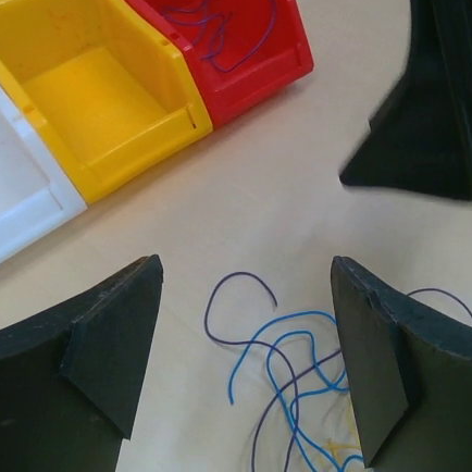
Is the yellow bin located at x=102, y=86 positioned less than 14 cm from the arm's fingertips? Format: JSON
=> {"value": false}
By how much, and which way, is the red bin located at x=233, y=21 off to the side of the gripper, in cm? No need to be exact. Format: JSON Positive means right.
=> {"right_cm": -2}
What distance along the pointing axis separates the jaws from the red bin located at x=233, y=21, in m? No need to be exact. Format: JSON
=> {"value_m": 0.35}
